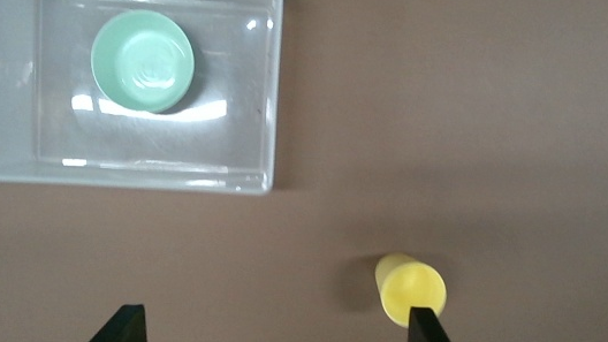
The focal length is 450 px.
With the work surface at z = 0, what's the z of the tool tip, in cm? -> 42.5
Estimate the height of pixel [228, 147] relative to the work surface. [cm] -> 0.0
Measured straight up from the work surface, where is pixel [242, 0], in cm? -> 1.5
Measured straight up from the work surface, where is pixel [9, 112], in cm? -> 4.4
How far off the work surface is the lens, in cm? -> 58.4
